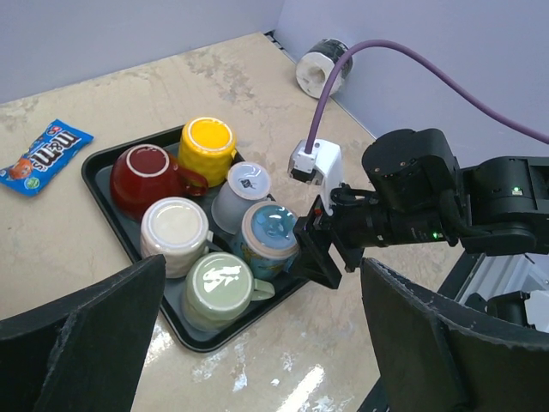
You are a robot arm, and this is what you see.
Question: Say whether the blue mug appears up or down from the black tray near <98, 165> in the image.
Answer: down

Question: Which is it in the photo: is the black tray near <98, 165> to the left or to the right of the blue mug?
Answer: left

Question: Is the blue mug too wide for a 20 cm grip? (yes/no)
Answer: no

